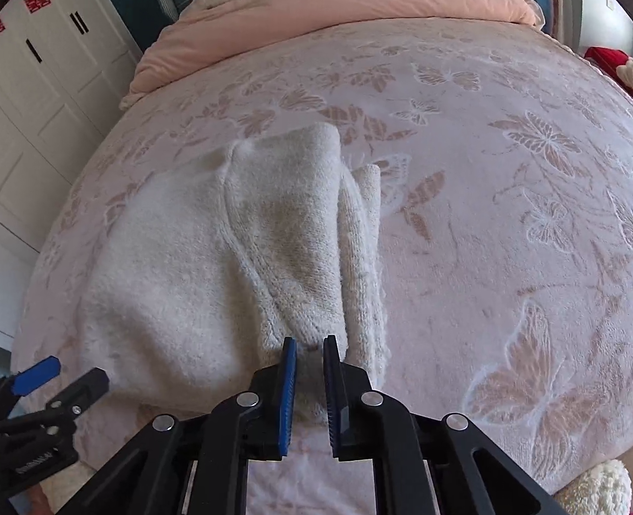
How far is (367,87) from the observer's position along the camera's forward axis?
14.25 inches

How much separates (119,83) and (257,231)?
1.977 metres

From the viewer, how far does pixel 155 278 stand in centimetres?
17.0

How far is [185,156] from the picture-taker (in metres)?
0.379

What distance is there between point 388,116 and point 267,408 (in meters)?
0.345

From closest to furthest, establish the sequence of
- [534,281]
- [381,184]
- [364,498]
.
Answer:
1. [364,498]
2. [534,281]
3. [381,184]

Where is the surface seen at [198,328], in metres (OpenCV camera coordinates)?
(-0.069, 0.040, 0.146)

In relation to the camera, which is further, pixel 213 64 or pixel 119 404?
pixel 213 64

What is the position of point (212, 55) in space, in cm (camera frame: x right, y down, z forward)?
(-32.9, -66.3, 66.8)

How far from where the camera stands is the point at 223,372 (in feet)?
0.428

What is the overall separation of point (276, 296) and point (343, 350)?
0.143 ft

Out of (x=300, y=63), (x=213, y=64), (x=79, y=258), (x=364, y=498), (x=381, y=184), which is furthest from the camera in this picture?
(x=213, y=64)

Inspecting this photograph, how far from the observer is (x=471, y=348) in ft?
0.524

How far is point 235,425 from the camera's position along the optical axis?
0.060 metres

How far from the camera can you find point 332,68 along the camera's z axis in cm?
43.4

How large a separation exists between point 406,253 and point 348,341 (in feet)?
0.331

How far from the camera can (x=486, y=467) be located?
44 millimetres

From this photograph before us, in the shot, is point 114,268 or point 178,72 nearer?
point 114,268

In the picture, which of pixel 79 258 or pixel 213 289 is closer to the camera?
pixel 213 289

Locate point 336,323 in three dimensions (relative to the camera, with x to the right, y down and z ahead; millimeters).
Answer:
(10, 32, 132)

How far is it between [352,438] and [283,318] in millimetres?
77

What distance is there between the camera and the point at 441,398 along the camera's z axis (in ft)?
0.487

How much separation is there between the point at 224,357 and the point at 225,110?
1.491 ft
